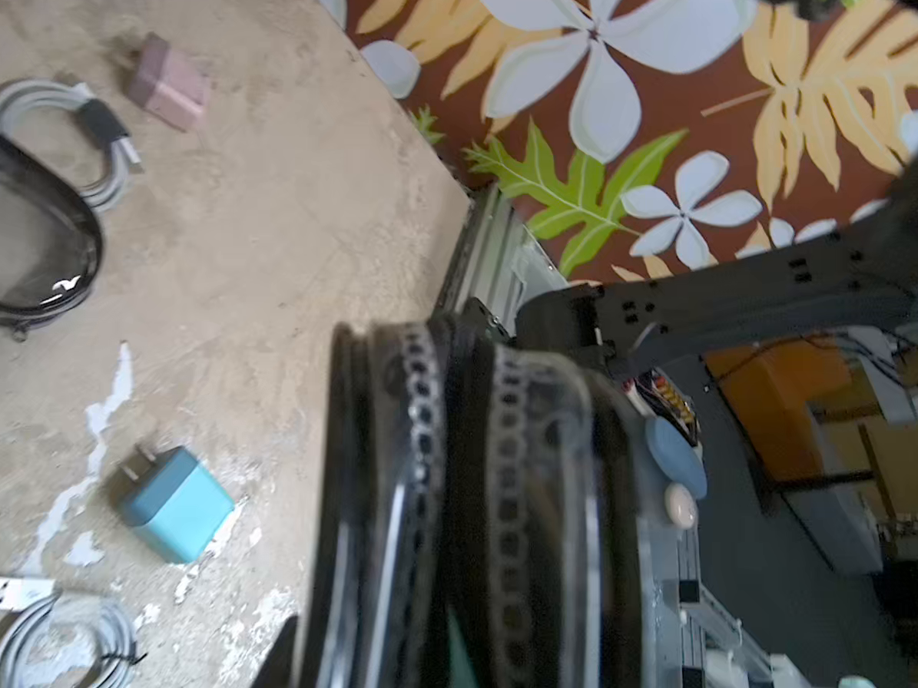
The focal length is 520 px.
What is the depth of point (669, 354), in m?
0.39
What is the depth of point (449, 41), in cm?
58.9
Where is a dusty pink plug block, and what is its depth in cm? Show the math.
Position in the image: (170, 87)
Edge pixels: (152, 112), (186, 58)
Size in pixels = sqrt((186 - 152)^2 + (112 - 58)^2) = 64 px
Actual size: about 4.3 cm
Depth = focal length * actual size / size in pixels = 520 * 4.3 / 64 = 34.9 cm
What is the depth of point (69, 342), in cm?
28.3
